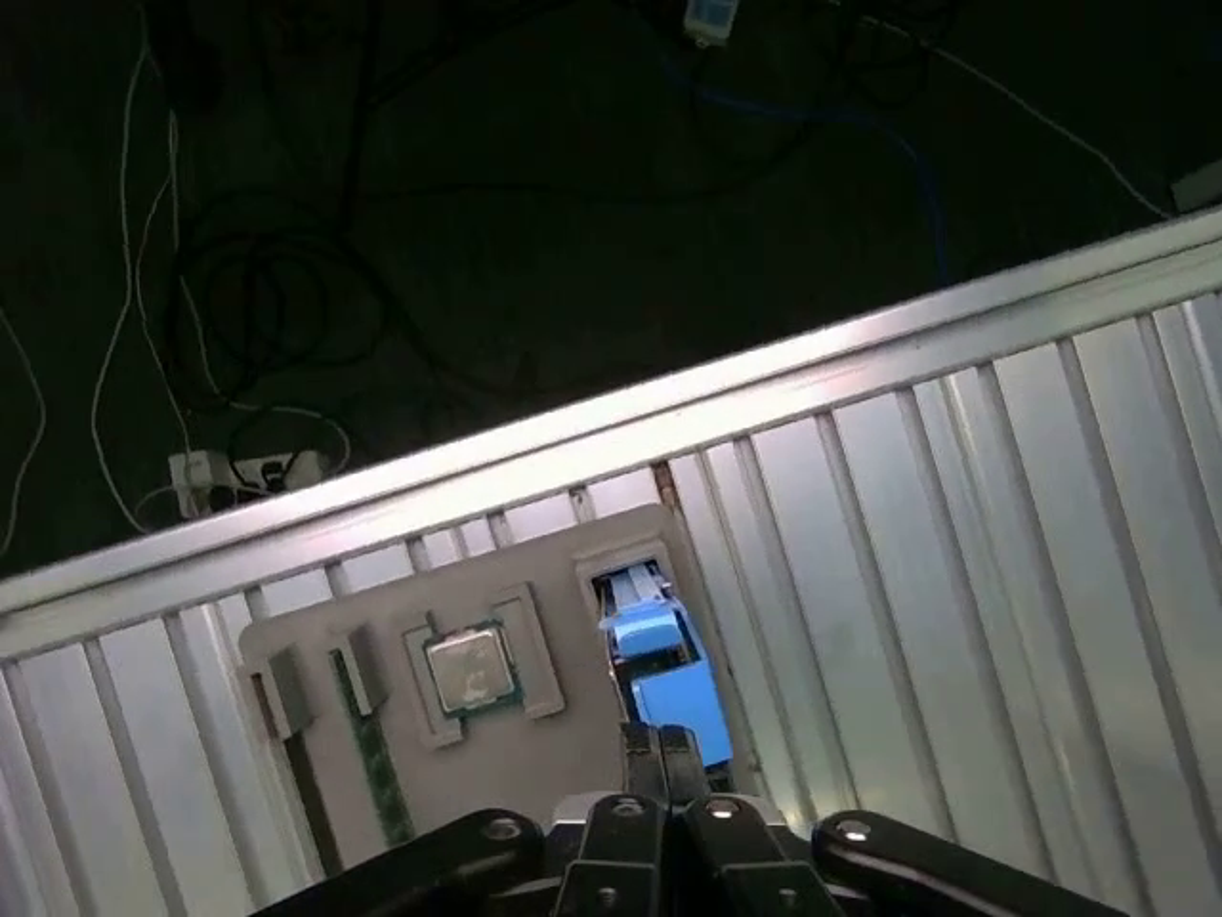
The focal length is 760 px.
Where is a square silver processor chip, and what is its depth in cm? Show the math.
Location: (468, 663)
Edge pixels: (459, 632), (481, 705)
Size in the image = sqrt((481 - 459)^2 + (705 - 632)^2) = 76 px
Actual size: about 3.4 cm
Distance from the camera = focal length * actual size / size in the image = 760 * 3.4 / 76 = 34.0 cm
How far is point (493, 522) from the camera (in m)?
0.353
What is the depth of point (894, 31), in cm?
118.8
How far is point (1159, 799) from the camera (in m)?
0.355
